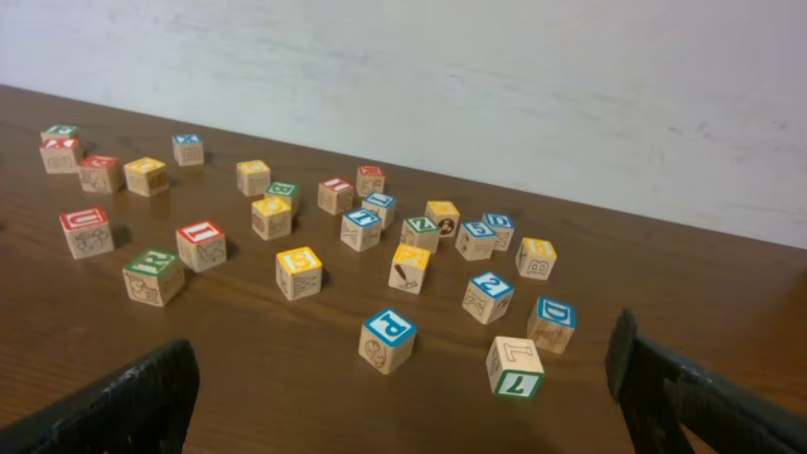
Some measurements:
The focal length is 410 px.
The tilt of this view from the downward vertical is 59 degrees.
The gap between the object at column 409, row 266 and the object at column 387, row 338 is 6.5 cm.
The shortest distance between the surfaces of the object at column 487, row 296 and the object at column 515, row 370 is 4.7 cm.
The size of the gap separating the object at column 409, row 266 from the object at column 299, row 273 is 6.3 cm.
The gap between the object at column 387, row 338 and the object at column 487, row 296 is 8.1 cm.
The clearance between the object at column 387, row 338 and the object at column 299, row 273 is 6.9 cm.
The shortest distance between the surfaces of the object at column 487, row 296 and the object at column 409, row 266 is 3.8 cm.
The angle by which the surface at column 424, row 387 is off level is 0 degrees.
